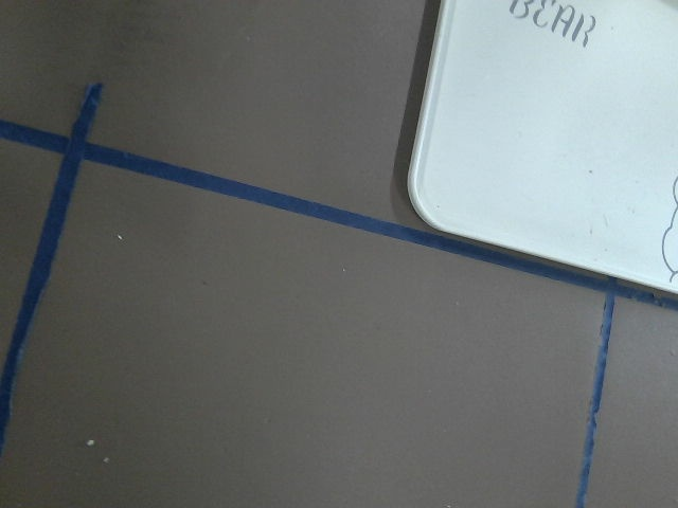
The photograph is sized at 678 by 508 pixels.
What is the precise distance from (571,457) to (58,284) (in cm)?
38.1

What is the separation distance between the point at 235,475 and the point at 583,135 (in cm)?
35.9

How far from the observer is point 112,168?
0.279 metres

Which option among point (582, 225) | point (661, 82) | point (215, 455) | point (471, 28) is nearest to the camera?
point (215, 455)

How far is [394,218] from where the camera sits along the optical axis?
0.338 metres

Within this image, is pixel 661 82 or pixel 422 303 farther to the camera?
pixel 661 82

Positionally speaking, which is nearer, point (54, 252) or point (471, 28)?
point (54, 252)

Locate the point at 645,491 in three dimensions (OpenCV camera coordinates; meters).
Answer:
(0.256, 0.197, 0.410)

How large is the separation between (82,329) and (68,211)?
66 mm

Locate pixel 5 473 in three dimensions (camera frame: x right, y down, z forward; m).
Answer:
(-0.175, 0.114, 0.256)

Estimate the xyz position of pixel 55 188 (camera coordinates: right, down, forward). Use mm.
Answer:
(-155, -37, 269)

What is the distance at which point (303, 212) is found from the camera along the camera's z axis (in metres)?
0.315

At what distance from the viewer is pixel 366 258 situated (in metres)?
0.330

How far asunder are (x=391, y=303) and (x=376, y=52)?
172mm

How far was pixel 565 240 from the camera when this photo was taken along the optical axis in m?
0.385

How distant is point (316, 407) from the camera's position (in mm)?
315

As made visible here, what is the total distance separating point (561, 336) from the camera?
15.15 inches

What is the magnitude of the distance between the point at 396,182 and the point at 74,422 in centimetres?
24.3

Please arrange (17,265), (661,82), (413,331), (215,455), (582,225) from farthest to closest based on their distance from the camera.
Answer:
(661,82) > (582,225) > (413,331) > (215,455) > (17,265)

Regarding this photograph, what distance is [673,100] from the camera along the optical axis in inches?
16.99

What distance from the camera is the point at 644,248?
416 millimetres

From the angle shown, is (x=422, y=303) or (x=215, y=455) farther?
(x=422, y=303)

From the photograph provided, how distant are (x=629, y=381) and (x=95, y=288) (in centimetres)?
40.8
